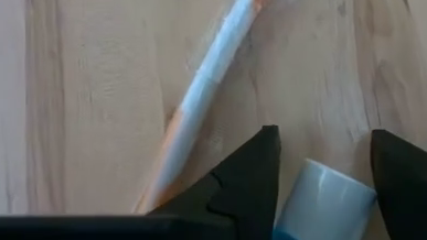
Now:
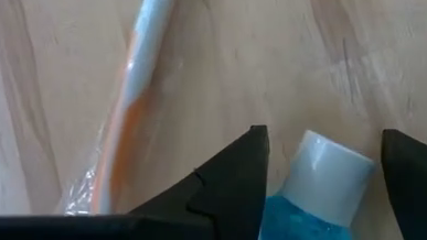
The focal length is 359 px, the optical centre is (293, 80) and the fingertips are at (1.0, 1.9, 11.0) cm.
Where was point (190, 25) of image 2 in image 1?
[235, 108]
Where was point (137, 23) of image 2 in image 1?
[184, 101]
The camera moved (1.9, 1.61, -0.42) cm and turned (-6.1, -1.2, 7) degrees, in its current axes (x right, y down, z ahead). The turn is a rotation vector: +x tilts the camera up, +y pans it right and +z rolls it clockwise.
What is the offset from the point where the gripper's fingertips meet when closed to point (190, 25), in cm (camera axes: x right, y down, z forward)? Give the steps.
In image 1: (235, 108)
Lens distortion: small
Without the rotation = (235, 108) rotated by (6.1, 1.2, -7) degrees = (244, 76)
Shift in x = 244 − 190 = 54 px
Pixels from centre = 244 − 293 = -49 px
Depth = (focal length × move right − pixels from centre × move ahead) / shift = (359 × 1.9 − (-49) × (-0.42)) / 54 = (682.1 − 20.58) / 54 = 661.52 / 54 = 12.3 cm
Right of the camera = (x − centre x) × depth / focal length = (190 − 293) × 12.3 / 359 = -3.5 cm
Down from the camera = (y − centre y) × depth / focal length = (25 − 80) × 12.3 / 359 = -1.9 cm
From the fingertips = (right, down, depth) − fingertips = (-3.5, -1.9, 12.3) − (1.0, 1.9, 11.0) = (-4.5, -3.8, 1.3) cm
Between the fingers? no
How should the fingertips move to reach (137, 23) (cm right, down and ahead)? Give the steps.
In image 1: (184, 101)
Lens distortion: small
Without the rotation = (184, 101) rotated by (6.1, 1.2, -7) degrees = (193, 75)
Shift in x = 193 − 137 = 56 px
Pixels from centre = 193 − 293 = -100 px
Depth = (focal length × move right − pixels from centre × move ahead) / shift = (359 × 1.9 − (-100) × (-0.42)) / 56 = (682.1 − 42) / 56 = 640.1 / 56 = 11.4 cm
Right of the camera = (x − centre x) × depth / focal length = (137 − 293) × 11.4 / 359 = -5.0 cm
Down from the camera = (y − centre y) × depth / focal length = (23 − 80) × 11.4 / 359 = -1.8 cm
From the fingertips = (right, down, depth) − fingertips = (-5.0, -1.8, 11.4) − (1.0, 1.9, 11.0) = (-6.0, -3.7, 0.4) cm
Between the fingers? no
